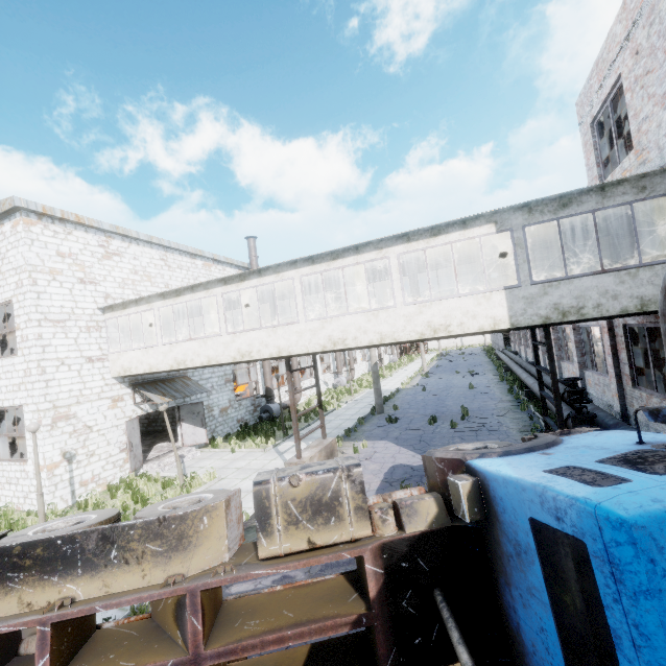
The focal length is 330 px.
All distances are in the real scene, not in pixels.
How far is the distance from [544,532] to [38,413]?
15.4 meters

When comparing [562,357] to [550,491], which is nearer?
[550,491]

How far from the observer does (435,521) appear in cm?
419

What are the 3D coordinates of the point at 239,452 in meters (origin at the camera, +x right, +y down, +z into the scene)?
(-4.59, 5.88, 16.44)

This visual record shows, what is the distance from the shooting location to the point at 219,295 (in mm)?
12111

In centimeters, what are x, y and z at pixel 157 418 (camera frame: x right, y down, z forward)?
(-1193, 578, 2268)

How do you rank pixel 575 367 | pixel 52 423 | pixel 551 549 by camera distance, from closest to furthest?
pixel 551 549 → pixel 52 423 → pixel 575 367

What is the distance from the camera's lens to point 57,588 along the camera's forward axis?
12.0ft

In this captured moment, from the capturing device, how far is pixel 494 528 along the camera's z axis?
369cm

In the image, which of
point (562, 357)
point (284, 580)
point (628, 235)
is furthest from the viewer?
point (562, 357)

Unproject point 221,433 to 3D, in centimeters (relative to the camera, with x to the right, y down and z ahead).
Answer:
(-665, 604, 2002)

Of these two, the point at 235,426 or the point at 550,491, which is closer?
the point at 550,491

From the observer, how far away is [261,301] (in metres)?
15.6

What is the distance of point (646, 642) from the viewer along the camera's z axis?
216 centimetres

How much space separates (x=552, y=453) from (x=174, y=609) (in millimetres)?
4631

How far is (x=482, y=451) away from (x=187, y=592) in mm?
3736

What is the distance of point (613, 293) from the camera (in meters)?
7.76

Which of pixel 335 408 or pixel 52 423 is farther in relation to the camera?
pixel 335 408

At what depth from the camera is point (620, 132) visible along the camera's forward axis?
11848mm

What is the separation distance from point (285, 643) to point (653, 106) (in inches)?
503

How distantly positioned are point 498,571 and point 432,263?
1054cm

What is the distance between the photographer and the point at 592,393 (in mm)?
15339

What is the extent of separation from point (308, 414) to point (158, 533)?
19.0m
